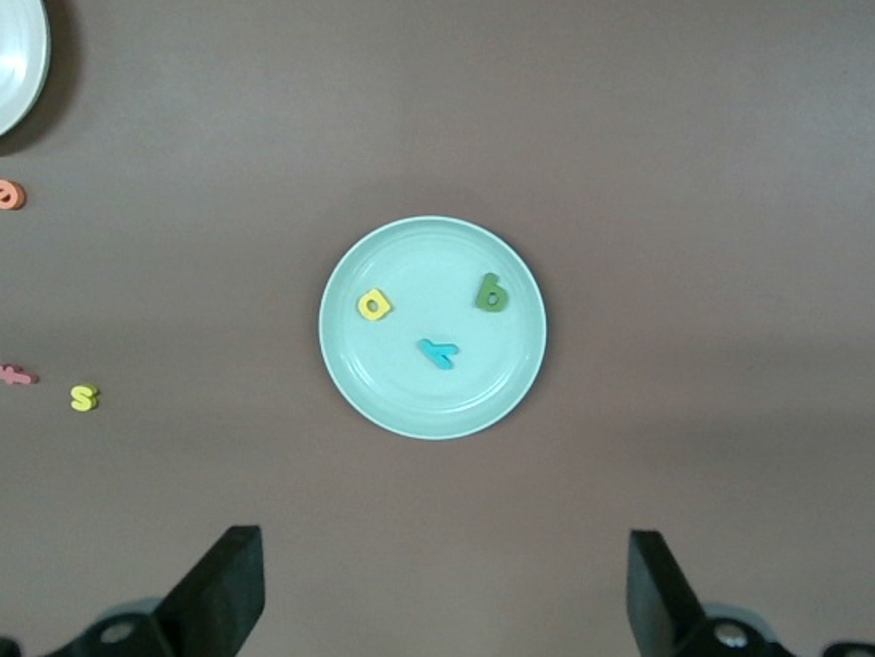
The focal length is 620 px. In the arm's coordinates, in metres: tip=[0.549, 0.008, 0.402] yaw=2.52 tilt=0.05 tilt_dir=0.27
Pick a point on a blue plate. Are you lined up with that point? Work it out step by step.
Blue plate: at (432, 307)
Spot straight below the gripper: (490, 314)
Gap right in the picture ~ -0.052 m
Gap up in the picture ~ 0.007 m
Picture right, in the arm's axes = (cos(yaw), sin(yaw)) = (cos(2.52), sin(2.52)) = (-0.813, 0.582)
Picture up, in the arm's axes = (-sin(yaw), cos(yaw)) = (-0.582, -0.813)
Move = gap right * picture right + gap up * picture up = -0.052 * (-0.813, 0.582) + 0.007 * (-0.582, -0.813) = (0.038, -0.036) m
Target = tip + move = (0.549, 0.008) + (0.038, -0.036) = (0.587, -0.028) m
Length of the move = sqrt(0.038**2 + (-0.036)**2) = 0.052 m
Lined up (within 0.02 m)? 0.052 >= 0.02, so no
